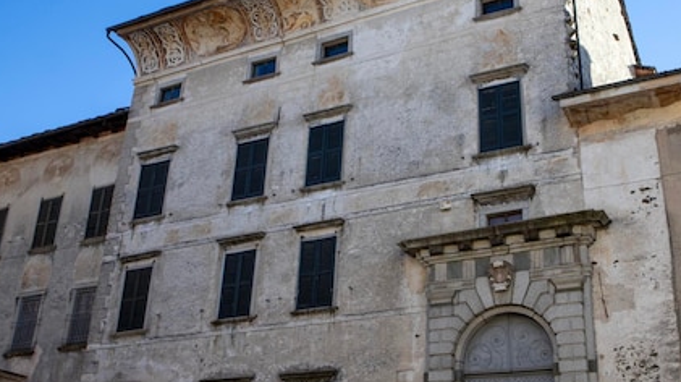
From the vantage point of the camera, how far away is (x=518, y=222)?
16.8m

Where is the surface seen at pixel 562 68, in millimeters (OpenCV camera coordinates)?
(4671, -2574, 18256)

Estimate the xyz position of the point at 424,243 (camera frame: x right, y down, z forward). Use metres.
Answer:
(1.71, 1.07, 17.76)

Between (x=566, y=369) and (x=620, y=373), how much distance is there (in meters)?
0.92

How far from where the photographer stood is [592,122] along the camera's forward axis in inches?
683

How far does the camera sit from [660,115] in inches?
658

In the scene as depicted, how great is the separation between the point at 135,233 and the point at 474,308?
32.0 feet

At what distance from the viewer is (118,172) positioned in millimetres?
23950

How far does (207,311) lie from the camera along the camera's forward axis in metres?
20.4

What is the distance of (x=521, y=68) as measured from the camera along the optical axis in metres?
18.7

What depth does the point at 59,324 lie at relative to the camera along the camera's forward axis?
23.6 meters

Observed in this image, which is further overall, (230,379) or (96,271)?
(96,271)

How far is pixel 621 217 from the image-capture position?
16.4 meters

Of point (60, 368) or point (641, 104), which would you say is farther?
point (60, 368)

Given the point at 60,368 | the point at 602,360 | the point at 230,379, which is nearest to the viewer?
the point at 602,360

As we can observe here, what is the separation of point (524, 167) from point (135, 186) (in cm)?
1077

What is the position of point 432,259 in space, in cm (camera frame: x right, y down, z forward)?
(187, 139, 1770)

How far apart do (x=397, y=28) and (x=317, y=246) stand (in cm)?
572

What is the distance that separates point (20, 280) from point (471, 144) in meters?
14.0

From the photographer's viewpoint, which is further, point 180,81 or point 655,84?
point 180,81

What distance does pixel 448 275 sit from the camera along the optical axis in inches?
688

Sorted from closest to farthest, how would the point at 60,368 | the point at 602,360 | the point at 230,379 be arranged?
the point at 602,360 < the point at 230,379 < the point at 60,368

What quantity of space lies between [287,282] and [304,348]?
1680 mm
